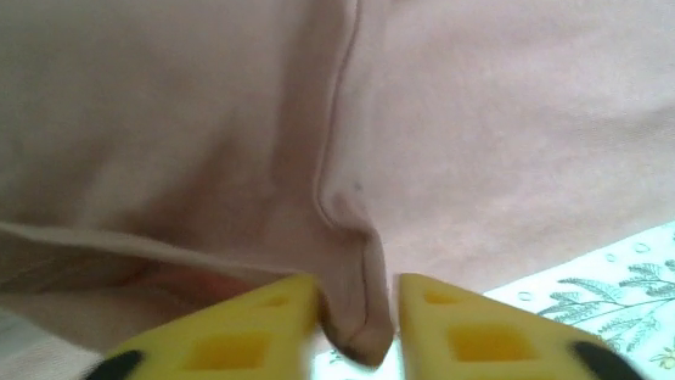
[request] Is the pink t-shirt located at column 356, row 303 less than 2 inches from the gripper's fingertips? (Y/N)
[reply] Y
